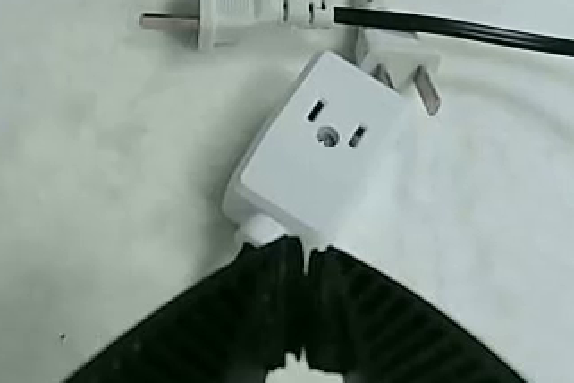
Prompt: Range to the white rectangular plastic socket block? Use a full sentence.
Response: The distance from the camera to the white rectangular plastic socket block comes out to 22.0 cm.

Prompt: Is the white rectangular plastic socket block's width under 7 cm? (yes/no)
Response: yes

